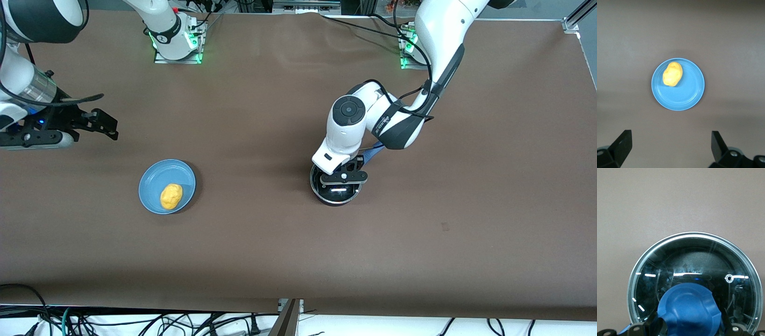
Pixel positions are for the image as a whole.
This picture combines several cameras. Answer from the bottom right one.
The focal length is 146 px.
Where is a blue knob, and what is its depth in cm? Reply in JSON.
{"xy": [688, 317], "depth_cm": 15.4}
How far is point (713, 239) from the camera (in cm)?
20.4
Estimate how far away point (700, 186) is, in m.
0.267
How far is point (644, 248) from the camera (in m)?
0.274
